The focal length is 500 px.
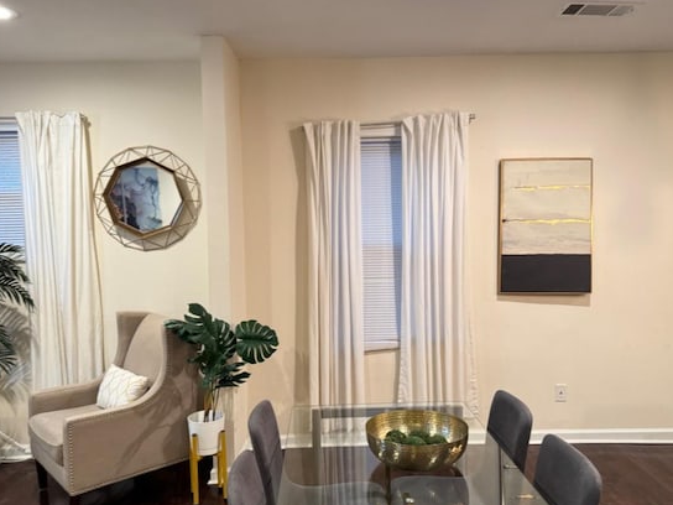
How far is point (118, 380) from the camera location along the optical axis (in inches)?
118

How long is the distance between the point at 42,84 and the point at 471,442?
3.48m

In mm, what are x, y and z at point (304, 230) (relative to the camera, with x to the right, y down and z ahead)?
(-218, -149, 3495)

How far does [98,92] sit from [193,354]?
1.92 m

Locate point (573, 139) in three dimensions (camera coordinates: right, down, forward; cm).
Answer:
(162, -77, 345)

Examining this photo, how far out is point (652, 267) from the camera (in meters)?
3.48

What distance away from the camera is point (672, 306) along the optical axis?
349 cm

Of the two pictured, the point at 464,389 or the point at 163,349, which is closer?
the point at 163,349

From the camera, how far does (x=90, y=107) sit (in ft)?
11.4

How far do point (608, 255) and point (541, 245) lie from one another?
1.62ft

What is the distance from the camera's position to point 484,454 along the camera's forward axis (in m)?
2.01

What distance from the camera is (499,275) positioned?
3.48 metres

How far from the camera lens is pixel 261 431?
1.98 metres

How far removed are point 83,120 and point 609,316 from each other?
385cm

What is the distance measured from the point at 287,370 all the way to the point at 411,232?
1296mm

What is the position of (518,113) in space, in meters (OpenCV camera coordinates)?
(1.25, -0.95, 3.46)

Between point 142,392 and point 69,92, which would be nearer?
point 142,392

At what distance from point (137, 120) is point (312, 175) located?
4.12 ft

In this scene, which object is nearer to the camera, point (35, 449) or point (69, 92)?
point (35, 449)

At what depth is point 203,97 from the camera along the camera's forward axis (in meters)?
3.02

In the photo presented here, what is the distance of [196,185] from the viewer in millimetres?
3481
